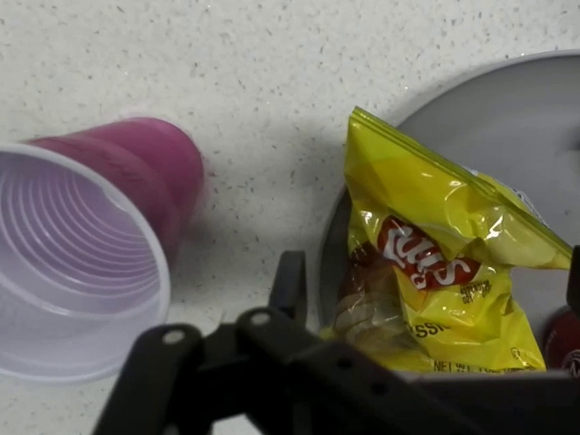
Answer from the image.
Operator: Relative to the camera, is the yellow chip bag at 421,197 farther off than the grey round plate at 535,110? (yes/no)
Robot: no
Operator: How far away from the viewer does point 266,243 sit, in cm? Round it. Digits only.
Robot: 30
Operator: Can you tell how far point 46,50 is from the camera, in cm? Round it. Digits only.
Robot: 26
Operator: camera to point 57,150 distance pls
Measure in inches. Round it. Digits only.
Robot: 6
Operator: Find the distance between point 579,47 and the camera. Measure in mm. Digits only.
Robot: 236
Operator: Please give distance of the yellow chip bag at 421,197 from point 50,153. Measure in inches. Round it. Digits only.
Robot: 6
